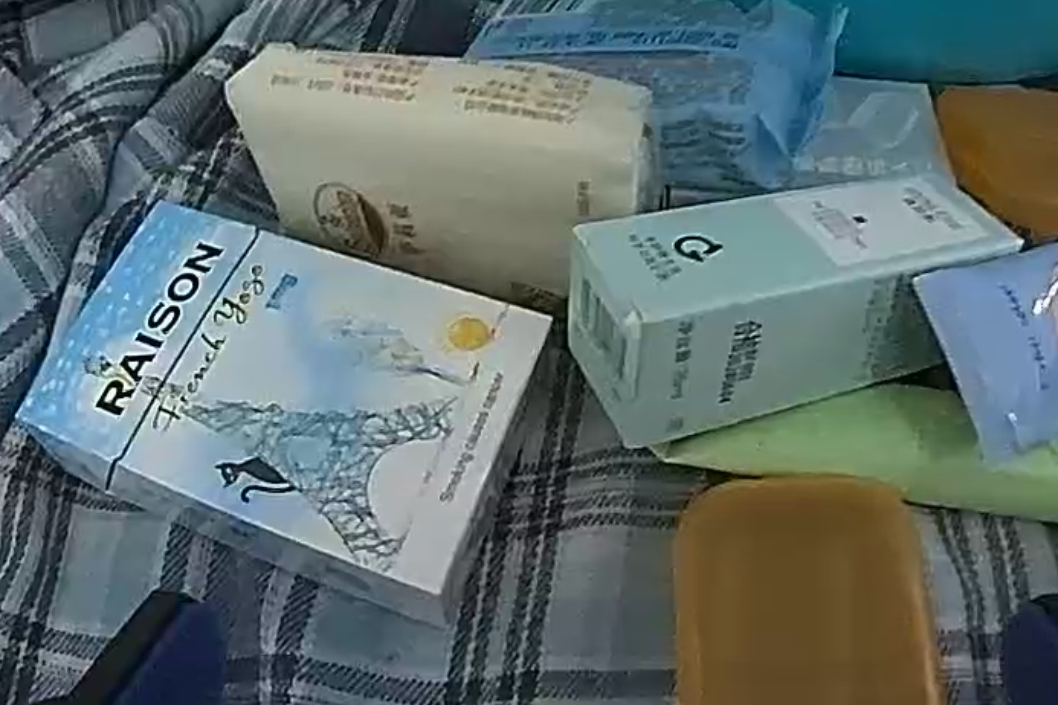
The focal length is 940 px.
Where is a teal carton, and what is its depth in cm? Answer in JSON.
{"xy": [721, 312], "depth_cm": 14.0}
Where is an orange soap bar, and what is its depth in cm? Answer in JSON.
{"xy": [806, 635], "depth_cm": 13.9}
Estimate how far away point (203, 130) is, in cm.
19.5
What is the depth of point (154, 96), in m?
0.199
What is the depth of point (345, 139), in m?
0.157
